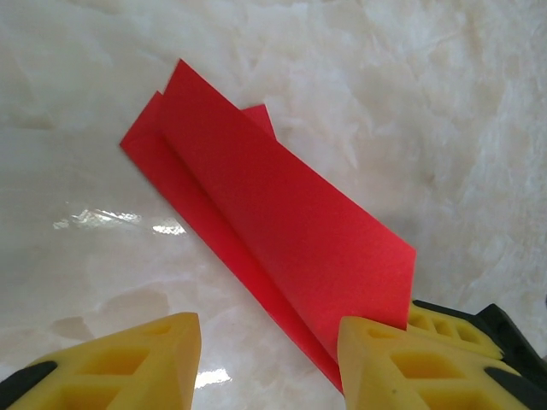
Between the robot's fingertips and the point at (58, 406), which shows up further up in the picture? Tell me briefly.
The robot's fingertips are further up in the picture.
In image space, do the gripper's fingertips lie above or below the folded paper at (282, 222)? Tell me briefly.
In the picture, the gripper's fingertips are below the folded paper at (282, 222).
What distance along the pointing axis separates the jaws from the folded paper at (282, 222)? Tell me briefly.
The gripper's remaining advance to be level with the folded paper at (282, 222) is 1.9 centimeters.
